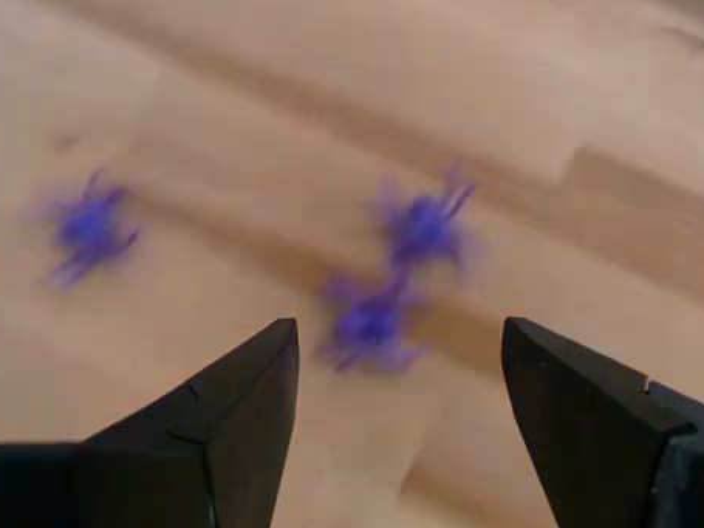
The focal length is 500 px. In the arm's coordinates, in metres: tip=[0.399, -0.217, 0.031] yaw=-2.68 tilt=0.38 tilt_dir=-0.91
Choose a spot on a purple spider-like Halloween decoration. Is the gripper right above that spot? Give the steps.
Purple spider-like Halloween decoration: at (424, 236)
Spot straight below the gripper: (407, 317)
Gap right in the picture ~ 0.004 m
Gap up in the picture ~ 0.022 m
Picture right, in the arm's axes = (cos(yaw), sin(yaw)) = (cos(-2.68), sin(-2.68)) = (-0.895, -0.445)
Picture up, in the arm's axes = (-sin(yaw), cos(yaw)) = (0.445, -0.895)
Move = gap right * picture right + gap up * picture up = 0.004 * (-0.895, -0.445) + 0.022 * (0.445, -0.895) = (0.006, -0.021) m
Target = tip + move = (0.399, -0.217) + (0.006, -0.021) = (0.405, -0.238) m
Distance to move = sqrt(0.006**2 + (-0.021)**2) = 0.022 m
Lined up (within 0.02 m)? 0.022 >= 0.02, so no
